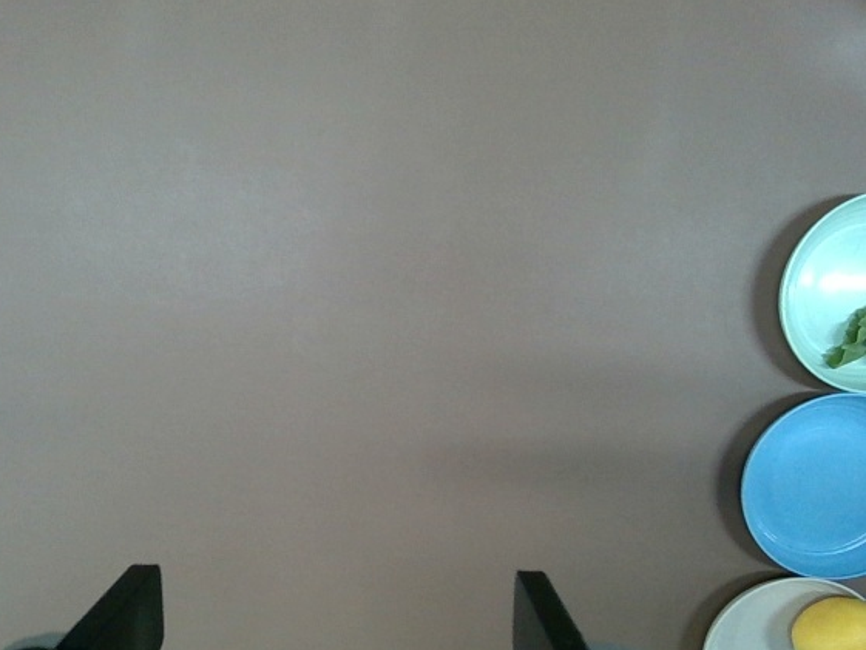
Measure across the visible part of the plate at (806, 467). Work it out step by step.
Actual span: about 18.0 cm
Edge pixels: (803, 403), (803, 573)
Apparent span = 573 - 403 = 170 px
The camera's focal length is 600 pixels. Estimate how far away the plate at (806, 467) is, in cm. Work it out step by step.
Depth = focal length * actual span / apparent span = 600 * 18.0 / 170 = 63.5 cm
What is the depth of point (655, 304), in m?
0.610
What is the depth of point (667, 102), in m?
0.585
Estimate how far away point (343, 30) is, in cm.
58.4
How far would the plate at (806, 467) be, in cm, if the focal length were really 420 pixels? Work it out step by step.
Depth = focal length * actual span / apparent span = 420 * 18.0 / 170 = 44.5 cm
